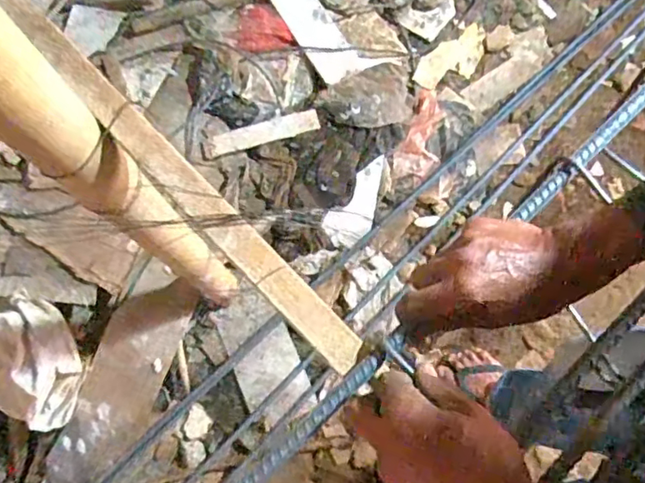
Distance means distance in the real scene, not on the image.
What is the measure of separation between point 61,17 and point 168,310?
0.779 metres

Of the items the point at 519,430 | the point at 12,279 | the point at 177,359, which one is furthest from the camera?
the point at 177,359

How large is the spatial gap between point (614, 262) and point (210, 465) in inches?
42.53

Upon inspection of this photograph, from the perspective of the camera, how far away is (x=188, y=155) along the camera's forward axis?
1308mm

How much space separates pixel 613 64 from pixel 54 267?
4.478 feet

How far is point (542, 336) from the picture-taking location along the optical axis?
0.483 m

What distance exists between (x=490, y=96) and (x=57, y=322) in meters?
1.130

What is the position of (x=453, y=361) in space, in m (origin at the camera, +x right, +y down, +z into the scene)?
(0.111, 0.102, 0.488)

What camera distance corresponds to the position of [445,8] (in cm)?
145.6

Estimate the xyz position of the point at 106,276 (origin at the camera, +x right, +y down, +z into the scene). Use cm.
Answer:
(-47.5, 7.6, 126.4)

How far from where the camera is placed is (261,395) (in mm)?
1293

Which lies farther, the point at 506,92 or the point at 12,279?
the point at 506,92

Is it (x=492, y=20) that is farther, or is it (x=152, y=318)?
(x=492, y=20)

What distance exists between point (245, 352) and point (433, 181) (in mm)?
589

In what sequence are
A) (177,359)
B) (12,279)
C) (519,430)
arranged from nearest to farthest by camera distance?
1. (519,430)
2. (12,279)
3. (177,359)

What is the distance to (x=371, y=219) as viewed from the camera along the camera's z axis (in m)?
1.334

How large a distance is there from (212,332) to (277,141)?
1.523ft

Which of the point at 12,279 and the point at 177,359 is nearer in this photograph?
the point at 12,279

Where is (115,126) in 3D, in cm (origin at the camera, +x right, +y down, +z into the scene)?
(-18.9, -10.5, 52.4)

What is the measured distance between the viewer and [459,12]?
4.755 feet

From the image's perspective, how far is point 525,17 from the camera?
1.435 meters

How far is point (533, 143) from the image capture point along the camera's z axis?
4.463 feet

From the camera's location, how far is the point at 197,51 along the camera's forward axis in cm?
135.2
